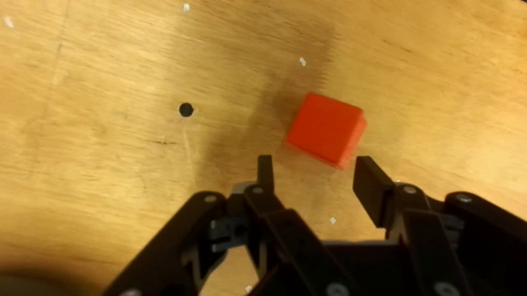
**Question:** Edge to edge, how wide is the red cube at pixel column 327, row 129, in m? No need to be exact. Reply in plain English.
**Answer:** The real width of the red cube at pixel column 327, row 129 is roughly 0.04 metres.

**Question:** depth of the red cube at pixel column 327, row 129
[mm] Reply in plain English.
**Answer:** The camera sees the red cube at pixel column 327, row 129 at a depth of 186 millimetres.

